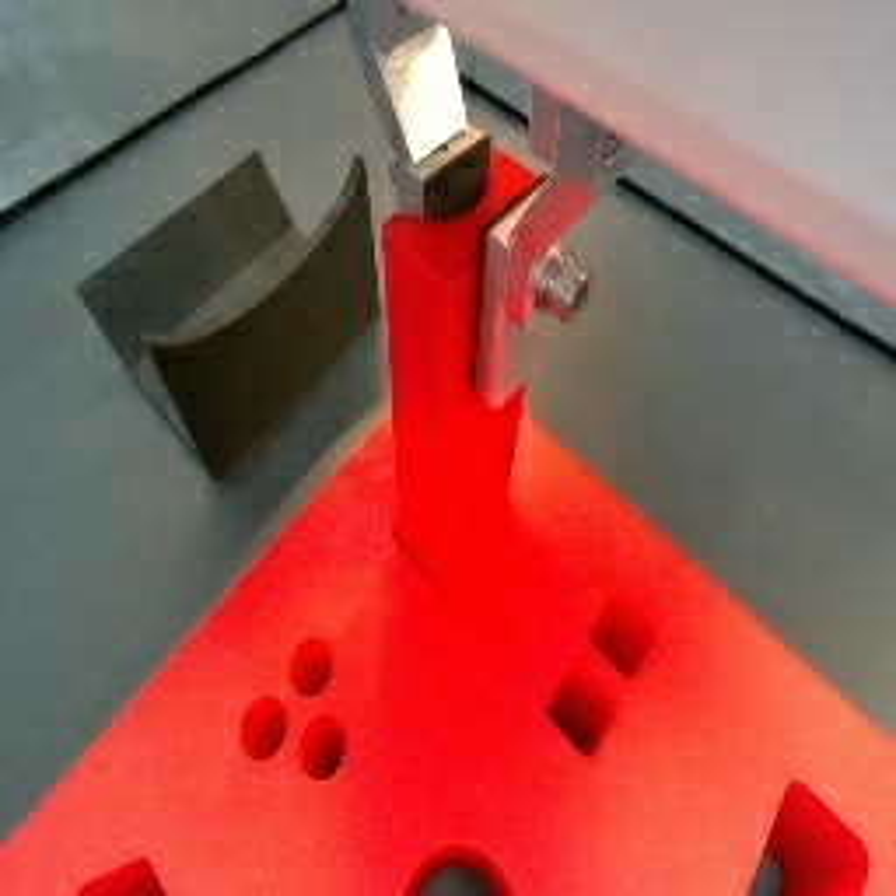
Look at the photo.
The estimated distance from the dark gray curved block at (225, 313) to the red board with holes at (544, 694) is 9.4 in.
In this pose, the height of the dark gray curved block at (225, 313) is 2.7 in.
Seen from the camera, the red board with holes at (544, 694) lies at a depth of 7.0 in.
